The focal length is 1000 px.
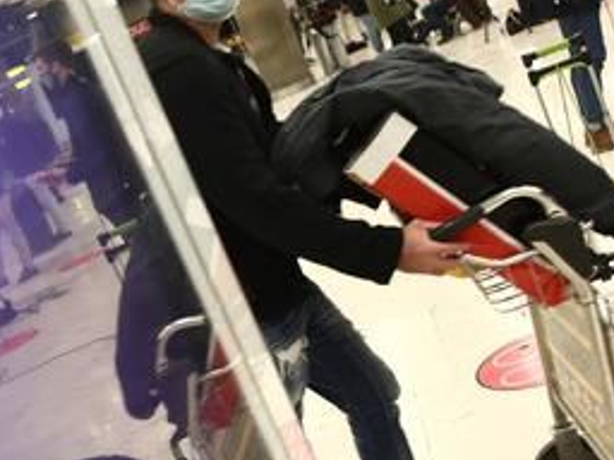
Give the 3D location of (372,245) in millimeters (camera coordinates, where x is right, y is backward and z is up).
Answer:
(121, -1928, -30)

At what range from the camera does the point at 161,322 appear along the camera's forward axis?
147 centimetres

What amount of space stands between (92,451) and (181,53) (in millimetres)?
883

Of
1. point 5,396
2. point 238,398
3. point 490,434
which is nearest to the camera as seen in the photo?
point 5,396

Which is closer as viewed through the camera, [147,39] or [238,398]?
[238,398]

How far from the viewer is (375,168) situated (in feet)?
6.08

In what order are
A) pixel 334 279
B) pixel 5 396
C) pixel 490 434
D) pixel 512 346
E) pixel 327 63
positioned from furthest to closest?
pixel 327 63 → pixel 334 279 → pixel 512 346 → pixel 490 434 → pixel 5 396

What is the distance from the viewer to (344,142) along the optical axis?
1.95 meters

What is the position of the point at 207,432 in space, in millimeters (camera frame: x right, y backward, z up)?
(-152, -1508, -309)

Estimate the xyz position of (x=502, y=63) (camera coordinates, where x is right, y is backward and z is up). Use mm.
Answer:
(1817, -9796, 1570)

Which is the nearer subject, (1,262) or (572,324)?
(1,262)

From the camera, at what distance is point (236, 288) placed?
57.1 inches

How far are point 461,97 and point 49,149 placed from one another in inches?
35.3

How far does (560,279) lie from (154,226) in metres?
0.88

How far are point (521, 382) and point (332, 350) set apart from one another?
1.22 metres

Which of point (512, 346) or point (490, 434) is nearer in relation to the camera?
point (490, 434)

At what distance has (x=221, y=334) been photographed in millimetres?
1398

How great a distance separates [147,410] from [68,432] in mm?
232

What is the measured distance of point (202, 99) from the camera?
73.7 inches

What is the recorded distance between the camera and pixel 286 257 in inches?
84.0

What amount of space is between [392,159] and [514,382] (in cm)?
167

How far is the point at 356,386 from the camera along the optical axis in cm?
229

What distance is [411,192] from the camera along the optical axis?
6.21ft
